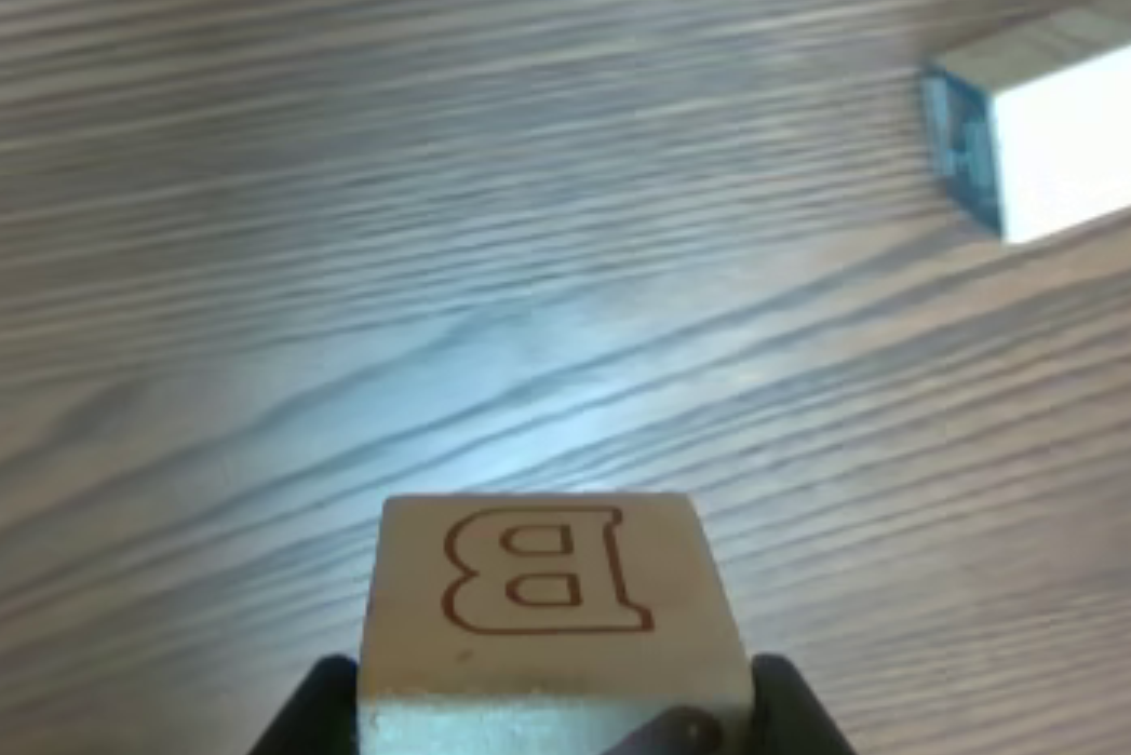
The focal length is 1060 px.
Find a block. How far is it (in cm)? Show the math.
Location: (555, 685)
Opposite edges: (361, 709), (750, 709)
Size in pixels = 750 - 361 = 389 px
Actual size ≈ 3.0 cm
Depth = focal length · actual size / size in pixels = 1060 · 3.0 / 389 = 8.2 cm
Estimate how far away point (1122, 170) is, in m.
0.187
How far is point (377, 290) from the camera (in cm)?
21.6
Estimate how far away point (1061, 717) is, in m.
0.301
